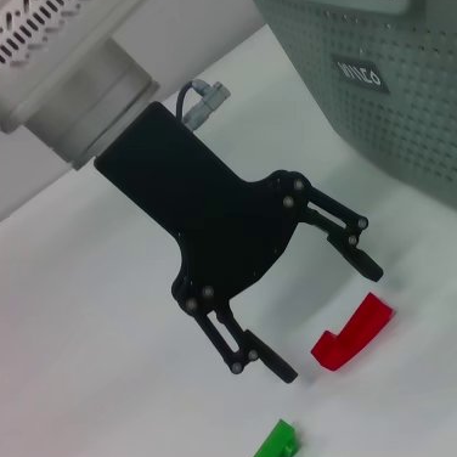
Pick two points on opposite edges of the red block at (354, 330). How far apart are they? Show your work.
Actual size ~ 4.9 cm
Opposite edges: (319, 361), (386, 304)
Apparent size = sqrt((386 - 319)**2 + (361 - 304)**2) = 88 px
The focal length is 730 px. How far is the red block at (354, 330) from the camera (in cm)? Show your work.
Distance from the camera = focal length * actual size / apparent size = 730 * 4.9 / 88 = 40.6 cm
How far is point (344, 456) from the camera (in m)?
0.364
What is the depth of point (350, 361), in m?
0.408
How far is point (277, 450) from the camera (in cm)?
36.9
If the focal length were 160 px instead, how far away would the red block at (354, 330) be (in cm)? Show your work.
Distance from the camera = focal length * actual size / apparent size = 160 * 4.9 / 88 = 8.9 cm
